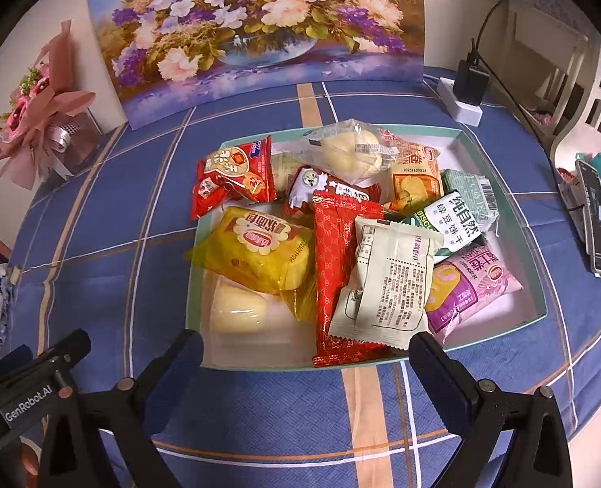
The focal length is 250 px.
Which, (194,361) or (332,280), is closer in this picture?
(194,361)

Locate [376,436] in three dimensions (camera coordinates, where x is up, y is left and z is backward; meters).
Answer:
(-0.138, -0.055, -0.133)

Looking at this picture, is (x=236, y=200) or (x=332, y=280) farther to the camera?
(x=236, y=200)

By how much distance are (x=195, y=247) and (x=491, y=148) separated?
0.395 meters

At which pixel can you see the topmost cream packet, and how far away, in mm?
(388, 281), 141 mm

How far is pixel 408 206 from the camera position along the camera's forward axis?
194 mm

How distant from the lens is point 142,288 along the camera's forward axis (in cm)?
21.5

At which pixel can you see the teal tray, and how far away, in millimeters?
[483, 326], 159 millimeters

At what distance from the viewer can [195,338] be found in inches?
3.69

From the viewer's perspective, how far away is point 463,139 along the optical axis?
0.238 meters

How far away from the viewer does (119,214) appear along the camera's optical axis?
0.908 ft

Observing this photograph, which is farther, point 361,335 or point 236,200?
point 236,200

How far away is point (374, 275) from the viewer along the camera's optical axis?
0.143 meters

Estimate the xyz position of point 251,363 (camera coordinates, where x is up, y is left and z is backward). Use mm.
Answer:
(-89, 37, -169)

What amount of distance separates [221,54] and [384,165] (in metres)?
0.358

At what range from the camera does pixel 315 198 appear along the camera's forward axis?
0.179m

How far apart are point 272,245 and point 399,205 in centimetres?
11.1

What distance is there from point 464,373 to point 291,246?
0.129 metres

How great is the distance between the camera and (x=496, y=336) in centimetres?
13.1
